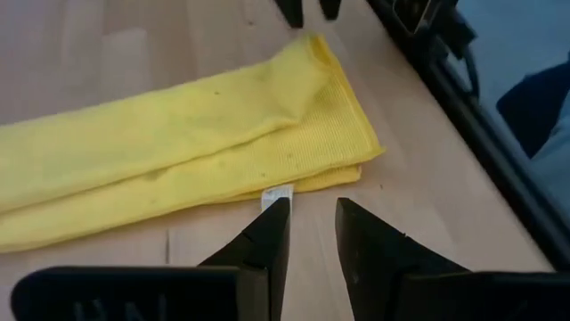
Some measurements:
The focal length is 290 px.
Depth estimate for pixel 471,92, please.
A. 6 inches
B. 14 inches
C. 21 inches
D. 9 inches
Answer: D. 9 inches
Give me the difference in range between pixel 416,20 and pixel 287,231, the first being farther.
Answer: 7 inches
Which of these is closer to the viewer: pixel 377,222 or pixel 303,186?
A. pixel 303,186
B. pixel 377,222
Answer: B. pixel 377,222
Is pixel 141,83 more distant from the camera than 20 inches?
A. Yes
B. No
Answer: B. No
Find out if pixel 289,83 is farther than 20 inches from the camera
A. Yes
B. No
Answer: B. No
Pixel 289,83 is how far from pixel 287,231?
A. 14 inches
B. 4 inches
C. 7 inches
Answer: C. 7 inches
